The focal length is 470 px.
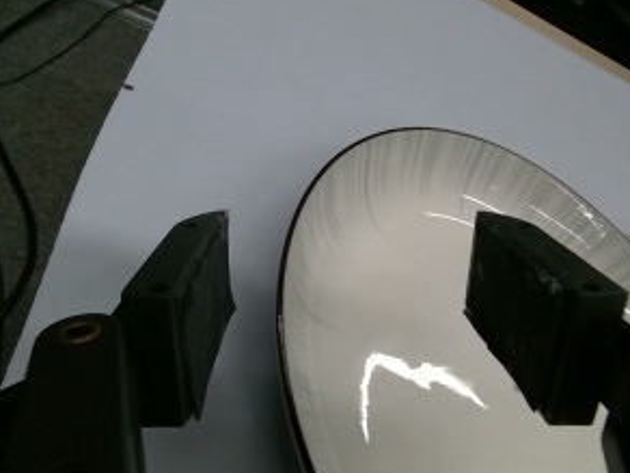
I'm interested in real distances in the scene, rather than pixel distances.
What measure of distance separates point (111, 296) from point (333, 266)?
65mm

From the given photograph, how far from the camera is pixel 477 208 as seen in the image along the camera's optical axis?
0.194 meters

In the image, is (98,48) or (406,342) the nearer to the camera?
(406,342)

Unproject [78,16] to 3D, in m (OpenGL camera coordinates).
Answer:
(-0.536, 0.499, -1.071)

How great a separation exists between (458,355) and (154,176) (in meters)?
0.118

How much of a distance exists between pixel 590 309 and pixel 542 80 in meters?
0.306

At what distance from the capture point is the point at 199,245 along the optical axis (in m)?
0.089

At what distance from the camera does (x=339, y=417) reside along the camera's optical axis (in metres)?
0.125

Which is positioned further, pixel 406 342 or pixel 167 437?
pixel 406 342

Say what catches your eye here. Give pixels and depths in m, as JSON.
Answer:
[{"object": "plate", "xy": [423, 344], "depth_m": 0.157}]

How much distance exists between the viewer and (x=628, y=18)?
5.047ft

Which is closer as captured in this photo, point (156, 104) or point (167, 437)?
point (167, 437)

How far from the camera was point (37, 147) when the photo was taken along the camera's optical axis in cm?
86.1

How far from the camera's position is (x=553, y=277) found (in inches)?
3.10

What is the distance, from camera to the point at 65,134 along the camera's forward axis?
35.42 inches

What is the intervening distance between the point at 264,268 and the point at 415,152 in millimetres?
72

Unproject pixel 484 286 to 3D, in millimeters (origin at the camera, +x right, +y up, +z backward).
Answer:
(37, -11, -101)

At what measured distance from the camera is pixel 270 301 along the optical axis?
0.143 m
